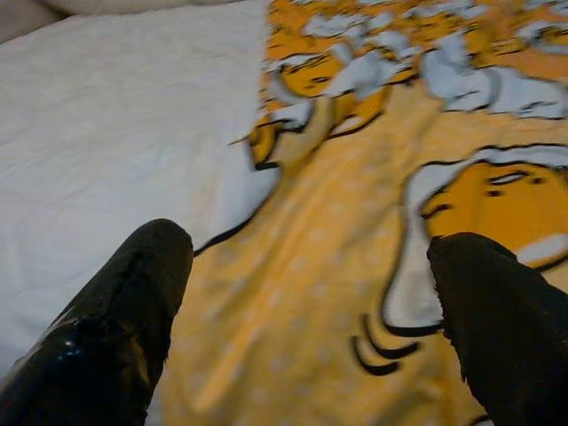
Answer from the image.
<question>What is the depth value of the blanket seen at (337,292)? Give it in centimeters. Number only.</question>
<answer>25.0</answer>
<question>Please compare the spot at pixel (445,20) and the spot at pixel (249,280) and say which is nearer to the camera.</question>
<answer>spot at pixel (249,280)</answer>
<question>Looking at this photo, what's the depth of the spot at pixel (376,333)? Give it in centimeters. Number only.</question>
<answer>23.9</answer>
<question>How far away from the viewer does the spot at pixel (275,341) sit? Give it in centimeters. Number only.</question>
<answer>23.5</answer>
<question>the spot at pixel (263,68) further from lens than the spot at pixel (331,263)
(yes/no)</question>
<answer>Yes</answer>
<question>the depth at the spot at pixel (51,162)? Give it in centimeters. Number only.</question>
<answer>43.9</answer>
